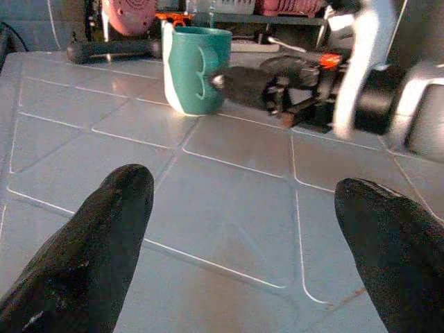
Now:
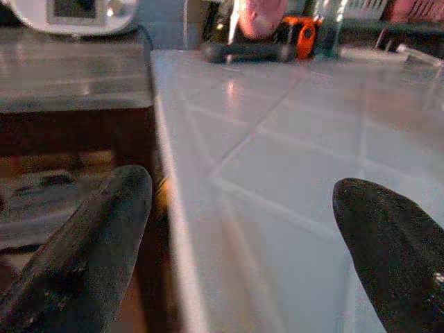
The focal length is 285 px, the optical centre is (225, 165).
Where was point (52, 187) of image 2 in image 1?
out of view
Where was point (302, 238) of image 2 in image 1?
hidden
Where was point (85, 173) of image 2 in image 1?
out of view
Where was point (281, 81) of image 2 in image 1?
[149, 78]
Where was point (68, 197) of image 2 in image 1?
out of view
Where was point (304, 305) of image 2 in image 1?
hidden
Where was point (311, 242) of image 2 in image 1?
hidden
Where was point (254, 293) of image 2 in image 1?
hidden
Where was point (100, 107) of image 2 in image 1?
out of view
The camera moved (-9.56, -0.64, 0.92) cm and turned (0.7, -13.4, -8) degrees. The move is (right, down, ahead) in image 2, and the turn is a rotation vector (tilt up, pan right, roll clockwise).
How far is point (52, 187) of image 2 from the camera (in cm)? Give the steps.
Match in image 1: out of view, so can't triangulate
Depth by eye ≈ 91.7 cm
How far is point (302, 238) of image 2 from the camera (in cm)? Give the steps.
Match in image 1: hidden, so can't triangulate
Depth by eye ≈ 17.7 cm
